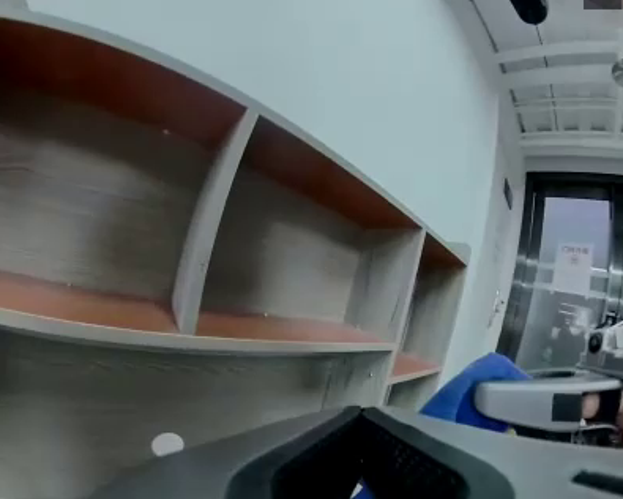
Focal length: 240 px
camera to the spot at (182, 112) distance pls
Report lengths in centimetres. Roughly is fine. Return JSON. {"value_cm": 24}
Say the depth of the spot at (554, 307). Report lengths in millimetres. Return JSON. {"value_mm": 1357}
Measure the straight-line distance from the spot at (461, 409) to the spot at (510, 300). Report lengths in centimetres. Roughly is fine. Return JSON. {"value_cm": 229}
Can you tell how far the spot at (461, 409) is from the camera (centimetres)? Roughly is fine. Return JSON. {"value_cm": 12}
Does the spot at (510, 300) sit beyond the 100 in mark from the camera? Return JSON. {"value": false}
